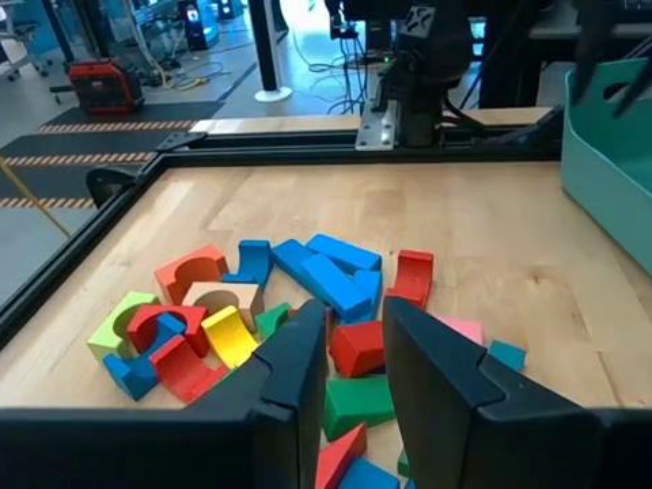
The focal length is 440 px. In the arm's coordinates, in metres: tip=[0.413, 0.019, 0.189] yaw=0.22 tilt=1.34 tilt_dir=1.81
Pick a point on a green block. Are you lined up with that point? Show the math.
Green block: pixel (359, 405)
Going straight down, the gripper lands: below the image
Error right in the image ≈ 0.001 m
Error up in the image ≈ 0.103 m
Image right, in the arm's axes = (cos(yaw), sin(yaw)) = (cos(0.22), sin(0.22)) = (0.976, 0.218)
Image up, in the arm's axes = (-sin(yaw), cos(yaw)) = (-0.218, 0.976)
Move = error right × image right + error up × image up = 0.001 × (0.976, 0.218) + 0.103 × (-0.218, 0.976) = (-0.021, 0.101) m
Goal = tip + move = (0.413, 0.019) + (-0.021, 0.101) = (0.392, 0.120) m
Distance to move = √((-0.021)² + 0.101²) = 0.103 m
Lined up (within 0.02 m)? 0.103 ≥ 0.02, so no
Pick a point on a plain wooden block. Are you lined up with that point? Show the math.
Plain wooden block: pixel (215, 296)
Going straight down, the gripper lands: below the image
Error right in the image ≈ -0.113 m
Error up in the image ≈ 0.212 m
Image right, in the arm's axes = (cos(yaw), sin(yaw)) = (cos(0.22), sin(0.22)) = (0.976, 0.218)
Image up, in the arm's axes = (-sin(yaw), cos(yaw)) = (-0.218, 0.976)
Move = error right × image right + error up × image up = -0.113 × (0.976, 0.218) + 0.212 × (-0.218, 0.976) = (-0.157, 0.182) m
Goal = tip + move = (0.413, 0.019) + (-0.157, 0.182) = (0.256, 0.201) m
Distance to move = √((-0.157)² + 0.182²) = 0.240 m
Lined up (within 0.02 m)? 0.240 ≥ 0.02, so no
